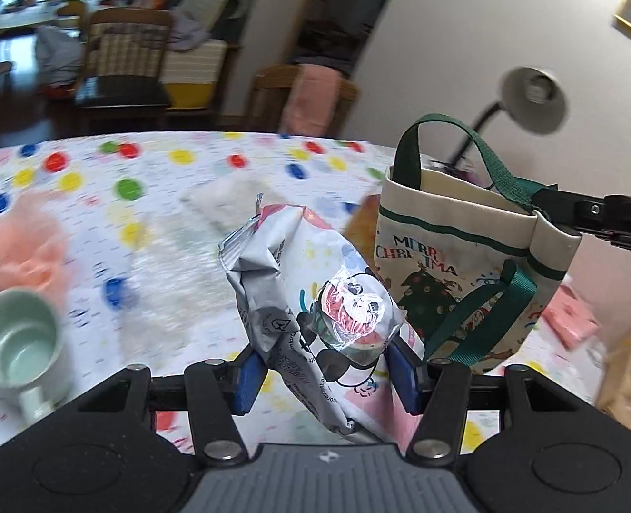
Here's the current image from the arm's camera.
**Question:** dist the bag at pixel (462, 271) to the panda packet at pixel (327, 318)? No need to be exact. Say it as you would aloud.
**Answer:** One hundred eight millimetres.

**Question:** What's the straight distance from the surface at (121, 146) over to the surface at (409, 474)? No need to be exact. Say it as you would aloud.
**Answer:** Five hundred eighty millimetres.

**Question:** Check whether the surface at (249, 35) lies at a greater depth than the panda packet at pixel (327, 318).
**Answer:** Yes.

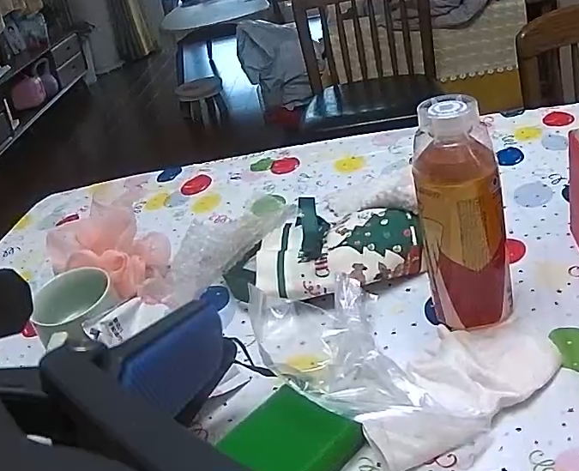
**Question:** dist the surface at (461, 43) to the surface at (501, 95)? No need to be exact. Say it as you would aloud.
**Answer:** Two hundred forty millimetres.

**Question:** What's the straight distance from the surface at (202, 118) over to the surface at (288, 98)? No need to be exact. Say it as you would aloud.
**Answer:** Seven hundred forty-three millimetres.

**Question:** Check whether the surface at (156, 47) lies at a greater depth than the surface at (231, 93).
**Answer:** Yes.

